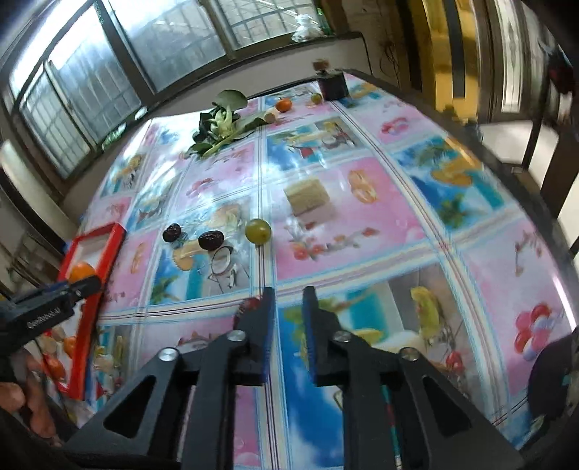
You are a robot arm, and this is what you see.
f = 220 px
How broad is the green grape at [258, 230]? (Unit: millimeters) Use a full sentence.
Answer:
The green grape at [258, 230] has a width of 24 millimeters.
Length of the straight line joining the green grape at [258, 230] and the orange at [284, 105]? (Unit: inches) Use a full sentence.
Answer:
A straight line from the green grape at [258, 230] to the orange at [284, 105] would be 13.1 inches long.
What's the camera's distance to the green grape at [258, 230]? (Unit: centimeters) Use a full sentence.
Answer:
The estimated depth of the green grape at [258, 230] from the camera is 19.4 centimeters.
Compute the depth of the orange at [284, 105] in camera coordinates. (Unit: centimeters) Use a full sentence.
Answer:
The distance from the camera to the orange at [284, 105] is 39.6 centimeters.
